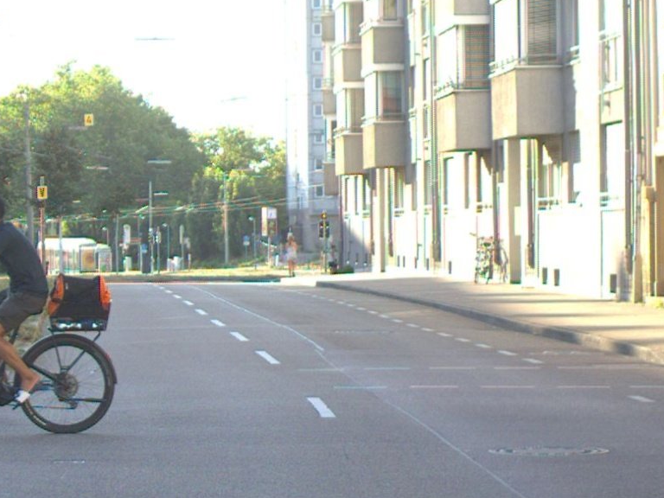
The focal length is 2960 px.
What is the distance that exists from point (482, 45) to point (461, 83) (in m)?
3.09

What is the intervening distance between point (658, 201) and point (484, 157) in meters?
23.3

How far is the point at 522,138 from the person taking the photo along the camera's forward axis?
65.4m

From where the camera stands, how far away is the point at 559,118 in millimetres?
56262

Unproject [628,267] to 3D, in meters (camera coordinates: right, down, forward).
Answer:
(5.16, 0.33, 52.05)

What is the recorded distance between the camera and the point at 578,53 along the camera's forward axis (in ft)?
185

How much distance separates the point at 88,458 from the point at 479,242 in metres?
55.9

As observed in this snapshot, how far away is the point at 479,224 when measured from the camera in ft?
244

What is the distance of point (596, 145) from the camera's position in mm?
55862

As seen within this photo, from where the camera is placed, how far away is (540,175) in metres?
63.8

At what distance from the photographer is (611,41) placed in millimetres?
53552

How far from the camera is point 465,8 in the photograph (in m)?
68.2

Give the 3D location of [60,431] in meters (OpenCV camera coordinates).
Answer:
(-1.96, 1.31, 21.31)

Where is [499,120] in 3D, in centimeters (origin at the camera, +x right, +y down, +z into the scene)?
(369, -281, 6587)

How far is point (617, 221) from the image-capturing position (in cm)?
5347
